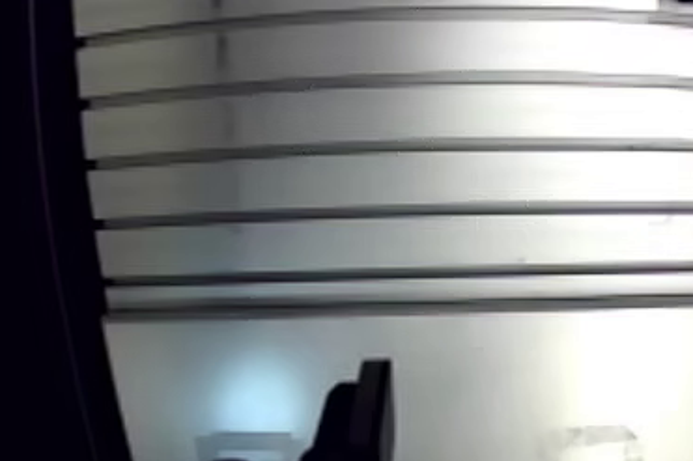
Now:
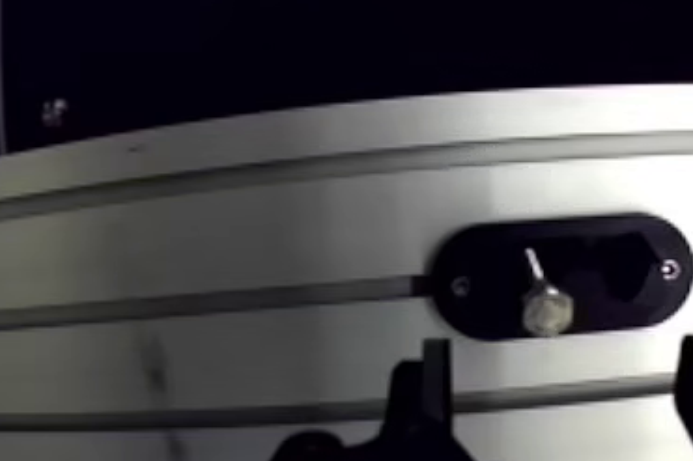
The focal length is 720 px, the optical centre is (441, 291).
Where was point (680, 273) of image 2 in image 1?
out of view
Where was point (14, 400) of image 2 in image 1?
[120, 21]
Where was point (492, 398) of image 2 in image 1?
[406, 14]
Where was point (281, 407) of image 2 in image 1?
[286, 17]
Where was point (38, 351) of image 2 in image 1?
out of view
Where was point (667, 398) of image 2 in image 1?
[508, 21]
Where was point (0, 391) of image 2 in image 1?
[112, 17]
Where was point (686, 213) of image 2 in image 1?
out of view
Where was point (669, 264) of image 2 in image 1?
out of view
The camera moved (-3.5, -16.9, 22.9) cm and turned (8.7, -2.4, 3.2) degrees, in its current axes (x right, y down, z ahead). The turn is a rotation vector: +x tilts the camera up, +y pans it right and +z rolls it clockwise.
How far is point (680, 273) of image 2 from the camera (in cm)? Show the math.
Same point in image 1: out of view, so can't triangulate
Estimated depth ≈ 27.2 cm
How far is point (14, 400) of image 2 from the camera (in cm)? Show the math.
Same point in image 1: (120, 21)
Lens distortion: too large to triangulate
Estimated depth ≈ 29.1 cm
